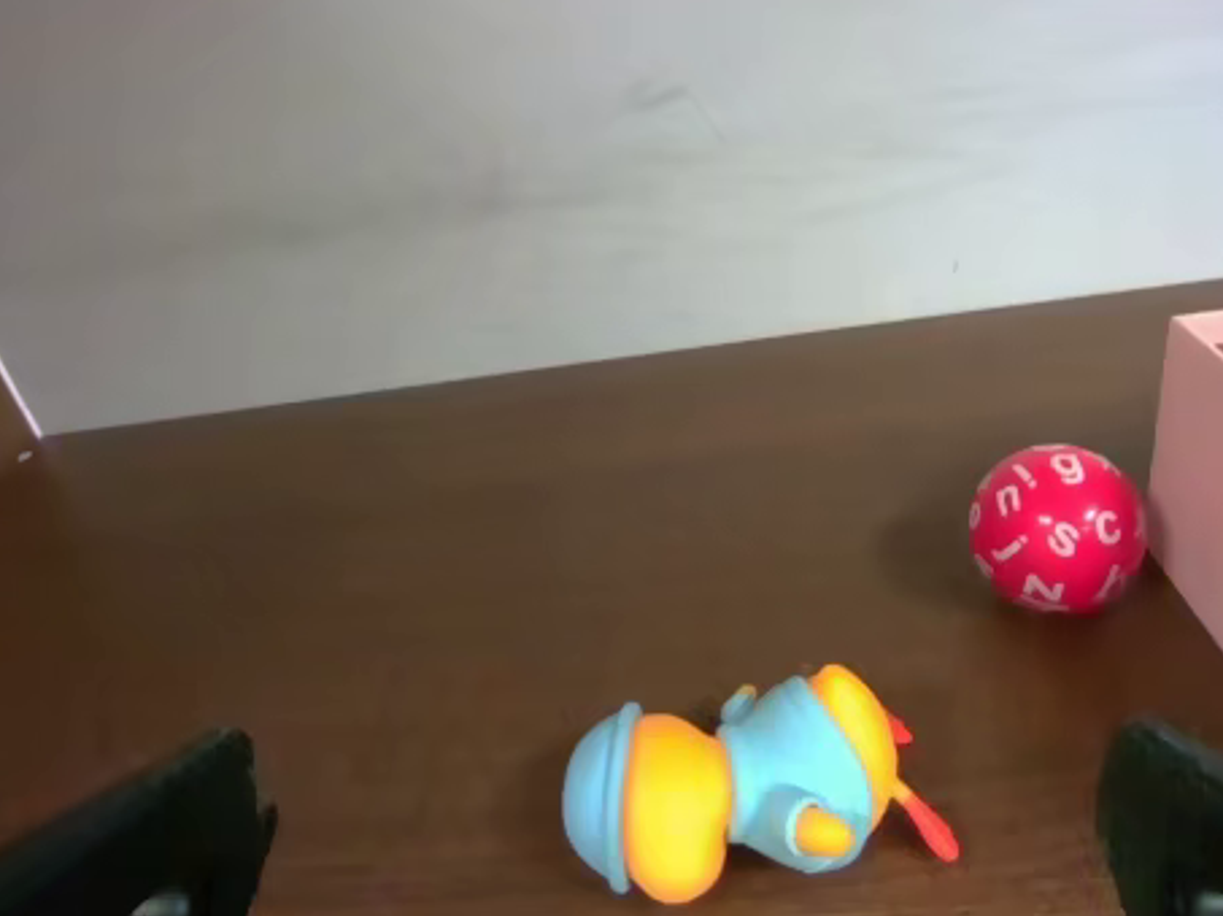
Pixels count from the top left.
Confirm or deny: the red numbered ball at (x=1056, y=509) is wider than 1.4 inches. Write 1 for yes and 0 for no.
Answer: 1
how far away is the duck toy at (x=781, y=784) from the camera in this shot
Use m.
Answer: 0.249 meters
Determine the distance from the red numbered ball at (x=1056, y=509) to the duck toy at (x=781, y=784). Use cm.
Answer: 14.8 centimeters
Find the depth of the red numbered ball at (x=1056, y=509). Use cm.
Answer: 31.8 centimeters
